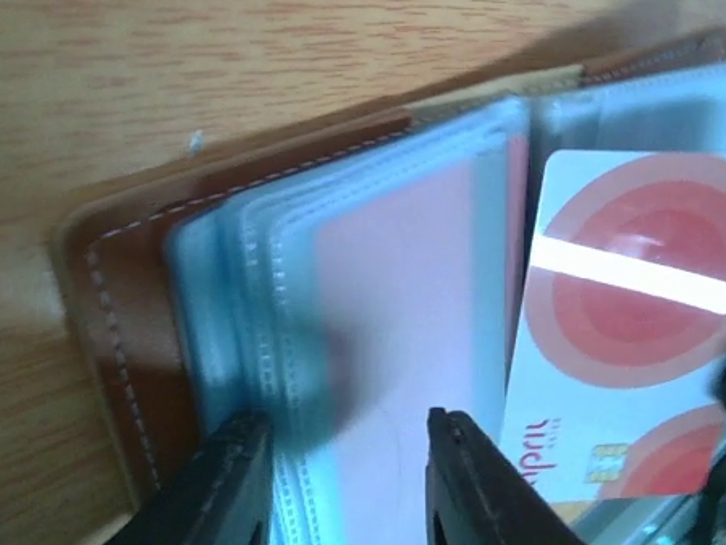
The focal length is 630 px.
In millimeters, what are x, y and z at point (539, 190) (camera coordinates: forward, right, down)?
(115, 32, -15)

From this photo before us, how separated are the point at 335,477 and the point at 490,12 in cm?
8.5

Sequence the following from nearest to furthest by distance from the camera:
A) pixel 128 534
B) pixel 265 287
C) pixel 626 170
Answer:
pixel 128 534, pixel 265 287, pixel 626 170

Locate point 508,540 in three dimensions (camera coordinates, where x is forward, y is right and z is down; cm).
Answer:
(6.4, 1.4, 2.6)

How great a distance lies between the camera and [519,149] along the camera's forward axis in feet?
0.36

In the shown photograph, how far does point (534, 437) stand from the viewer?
0.467ft

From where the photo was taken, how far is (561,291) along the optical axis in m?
0.12

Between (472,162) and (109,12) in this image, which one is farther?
(472,162)

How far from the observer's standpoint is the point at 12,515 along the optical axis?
0.265 ft

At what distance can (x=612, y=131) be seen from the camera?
0.12 metres

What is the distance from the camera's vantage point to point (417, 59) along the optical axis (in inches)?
4.09

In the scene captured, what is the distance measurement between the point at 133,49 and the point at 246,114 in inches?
0.71

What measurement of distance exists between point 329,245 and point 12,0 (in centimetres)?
4.7

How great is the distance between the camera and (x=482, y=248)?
111 mm

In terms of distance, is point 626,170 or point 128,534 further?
point 626,170

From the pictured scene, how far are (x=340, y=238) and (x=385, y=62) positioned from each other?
0.03m

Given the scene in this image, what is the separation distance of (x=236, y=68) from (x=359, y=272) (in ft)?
0.11

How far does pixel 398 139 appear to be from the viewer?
0.322 feet

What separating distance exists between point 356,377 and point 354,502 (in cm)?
2.4

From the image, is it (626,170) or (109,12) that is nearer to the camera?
(109,12)

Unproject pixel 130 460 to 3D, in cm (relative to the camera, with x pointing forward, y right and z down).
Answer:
(8.9, -3.3, 2.6)

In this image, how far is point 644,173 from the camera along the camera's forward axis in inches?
4.43

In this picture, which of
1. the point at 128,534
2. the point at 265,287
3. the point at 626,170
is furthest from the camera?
the point at 626,170
